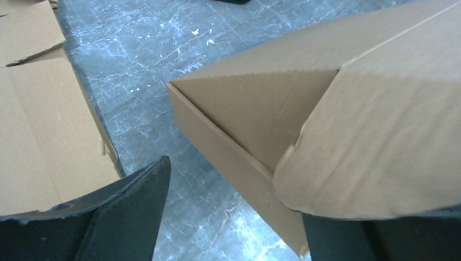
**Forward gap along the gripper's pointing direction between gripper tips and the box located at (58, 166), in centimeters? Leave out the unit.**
3.9

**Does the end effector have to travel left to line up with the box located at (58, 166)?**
Yep

